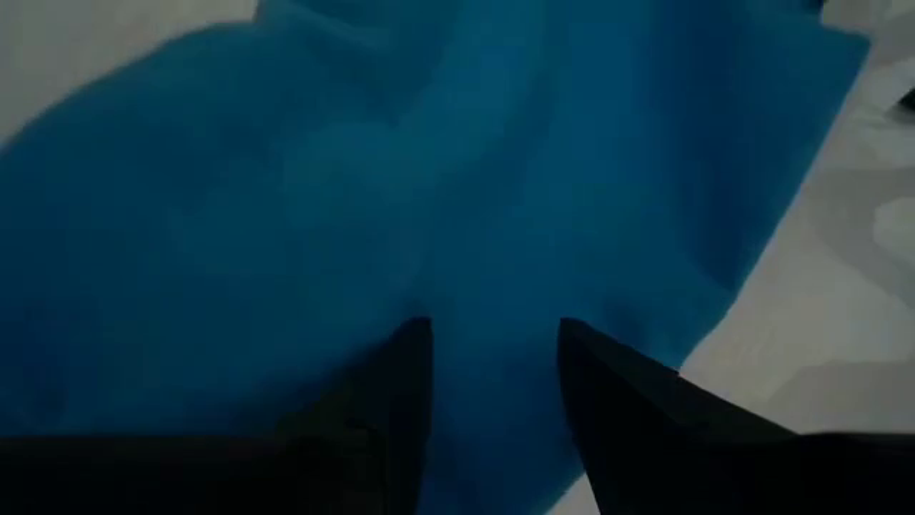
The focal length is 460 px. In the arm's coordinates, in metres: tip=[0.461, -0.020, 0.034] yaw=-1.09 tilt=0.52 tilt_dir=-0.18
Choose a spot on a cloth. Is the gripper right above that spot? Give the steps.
Cloth: pixel (428, 170)
Spot straight below the gripper: (478, 336)
Offset right in the picture ≈ -0.016 m
Offset up in the picture ≈ 0.043 m
Picture right, in the arm's axes = (cos(yaw), sin(yaw)) = (cos(-1.09), sin(-1.09)) = (0.462, -0.887)
Picture up, in the arm's axes = (-sin(yaw), cos(yaw)) = (0.887, 0.462)
Move = offset right * picture right + offset up * picture up = -0.016 * (0.462, -0.887) + 0.043 * (0.887, 0.462) = (0.031, 0.034) m
New position = tip + move = (0.461, -0.020) + (0.031, 0.034) = (0.492, 0.014) m
Length of the move = sqrt(0.031^2 + 0.034^2) = 0.046 m
Lined up (within 0.02 m)? 0.046 >= 0.02, so no
